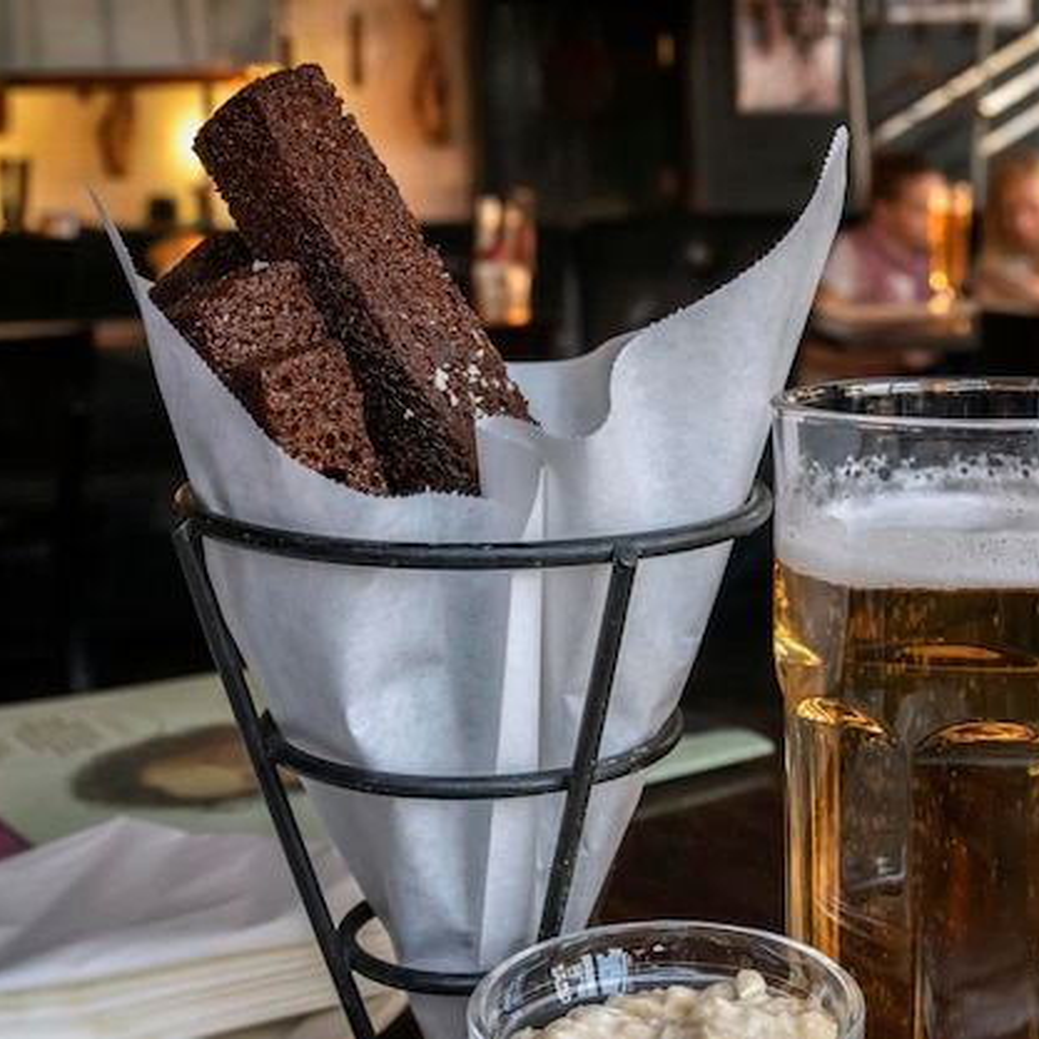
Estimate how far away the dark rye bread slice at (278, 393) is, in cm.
52.7
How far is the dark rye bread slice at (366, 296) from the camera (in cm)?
55.2
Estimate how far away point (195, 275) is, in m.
0.593
